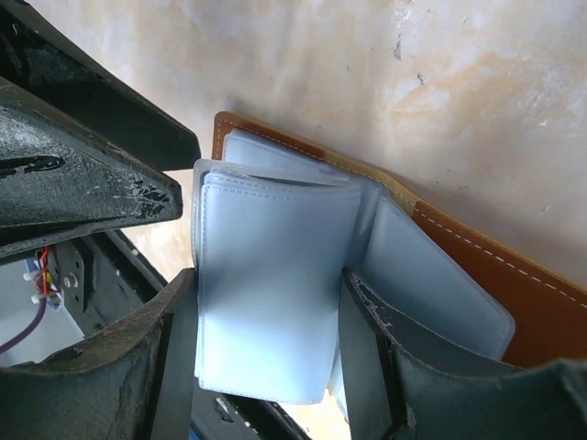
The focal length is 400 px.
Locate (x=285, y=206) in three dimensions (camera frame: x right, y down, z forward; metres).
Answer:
(-0.002, -0.004, 0.119)

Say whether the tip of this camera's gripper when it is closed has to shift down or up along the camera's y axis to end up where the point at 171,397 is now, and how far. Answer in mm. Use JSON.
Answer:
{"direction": "down", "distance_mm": 17}

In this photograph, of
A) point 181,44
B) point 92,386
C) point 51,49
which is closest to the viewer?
point 92,386

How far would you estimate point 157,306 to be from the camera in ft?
0.341

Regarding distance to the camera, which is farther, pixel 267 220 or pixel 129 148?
pixel 129 148

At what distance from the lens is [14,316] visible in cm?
56.4

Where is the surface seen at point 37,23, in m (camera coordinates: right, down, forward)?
(-0.085, -0.065, 0.129)

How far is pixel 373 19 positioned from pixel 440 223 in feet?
0.221

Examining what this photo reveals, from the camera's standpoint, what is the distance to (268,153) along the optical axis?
6.11 inches

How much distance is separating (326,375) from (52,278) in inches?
13.52

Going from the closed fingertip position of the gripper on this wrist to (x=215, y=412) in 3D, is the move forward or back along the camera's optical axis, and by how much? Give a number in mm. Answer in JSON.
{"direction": "forward", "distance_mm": 107}

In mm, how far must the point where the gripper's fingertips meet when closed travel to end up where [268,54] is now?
86

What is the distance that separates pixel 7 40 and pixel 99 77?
0.029 metres

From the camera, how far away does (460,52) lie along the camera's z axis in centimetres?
11.2

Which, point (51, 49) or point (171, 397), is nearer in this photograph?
point (171, 397)

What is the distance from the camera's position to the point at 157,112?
0.141 m

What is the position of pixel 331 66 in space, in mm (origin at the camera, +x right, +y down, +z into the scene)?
(13, -53, 139)

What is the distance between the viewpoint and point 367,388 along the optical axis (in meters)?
0.090

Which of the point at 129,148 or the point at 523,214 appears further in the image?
the point at 129,148

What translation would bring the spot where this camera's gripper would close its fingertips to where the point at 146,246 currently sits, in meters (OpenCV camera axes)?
(-0.089, -0.004, 0.109)

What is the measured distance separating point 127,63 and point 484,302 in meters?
0.211

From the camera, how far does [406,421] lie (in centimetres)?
6.3

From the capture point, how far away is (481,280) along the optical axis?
0.121 meters

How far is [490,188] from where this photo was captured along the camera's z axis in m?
0.116

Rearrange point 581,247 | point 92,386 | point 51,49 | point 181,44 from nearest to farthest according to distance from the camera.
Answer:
point 92,386 → point 581,247 → point 51,49 → point 181,44

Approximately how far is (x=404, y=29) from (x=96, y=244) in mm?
278

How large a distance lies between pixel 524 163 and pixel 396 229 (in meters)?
0.039
